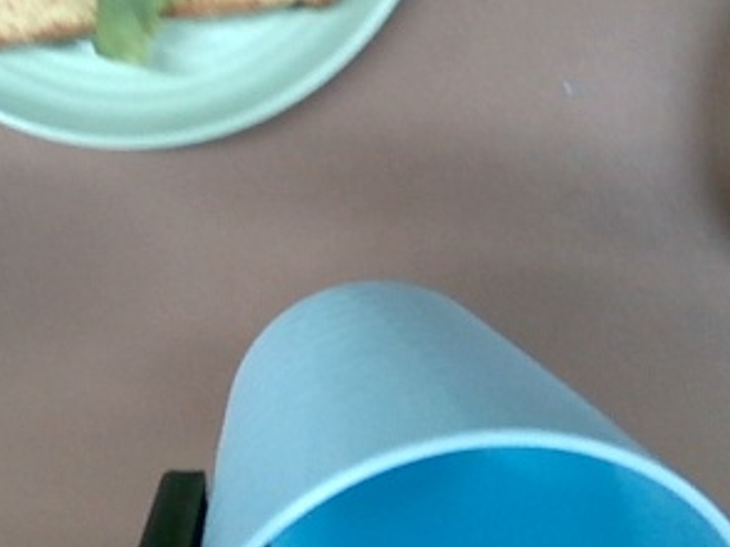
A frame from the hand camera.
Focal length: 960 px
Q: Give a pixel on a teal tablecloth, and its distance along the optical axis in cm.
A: no teal tablecloth visible
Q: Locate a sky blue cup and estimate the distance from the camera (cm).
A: (463, 525), 20.9cm
